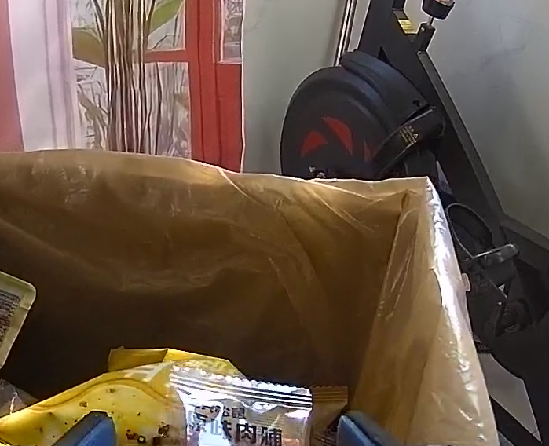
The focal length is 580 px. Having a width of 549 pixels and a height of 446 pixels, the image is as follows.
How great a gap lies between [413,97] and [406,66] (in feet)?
0.191

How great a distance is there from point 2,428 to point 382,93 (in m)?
0.982

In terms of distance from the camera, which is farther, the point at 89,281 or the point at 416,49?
the point at 416,49

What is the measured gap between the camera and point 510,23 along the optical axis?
1.094 meters

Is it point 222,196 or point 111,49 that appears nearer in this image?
point 222,196

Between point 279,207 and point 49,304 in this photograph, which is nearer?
point 279,207

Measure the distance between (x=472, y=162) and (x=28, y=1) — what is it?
726mm

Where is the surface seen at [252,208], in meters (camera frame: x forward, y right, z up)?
(0.265, -0.010, 0.007)

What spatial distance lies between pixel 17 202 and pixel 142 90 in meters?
0.647

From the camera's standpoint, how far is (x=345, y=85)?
1.125 meters

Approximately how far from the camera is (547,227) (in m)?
1.129

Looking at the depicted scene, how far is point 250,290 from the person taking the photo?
0.917ft

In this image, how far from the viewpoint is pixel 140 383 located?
0.192 meters

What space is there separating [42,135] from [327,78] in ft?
1.941

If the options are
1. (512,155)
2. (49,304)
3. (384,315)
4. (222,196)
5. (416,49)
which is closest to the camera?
(384,315)

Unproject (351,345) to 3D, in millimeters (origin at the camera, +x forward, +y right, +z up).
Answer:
(271, 37, -57)

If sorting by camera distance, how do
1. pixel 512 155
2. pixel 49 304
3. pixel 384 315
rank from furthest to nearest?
pixel 512 155 → pixel 49 304 → pixel 384 315

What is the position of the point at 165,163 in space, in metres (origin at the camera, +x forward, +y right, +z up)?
(0.276, -0.051, 0.029)

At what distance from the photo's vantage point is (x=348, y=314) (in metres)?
0.269

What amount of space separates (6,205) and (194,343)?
12.4cm

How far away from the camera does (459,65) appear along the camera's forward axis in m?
1.232

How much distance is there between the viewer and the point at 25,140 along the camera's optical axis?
81.8cm

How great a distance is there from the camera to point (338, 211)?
0.846 ft
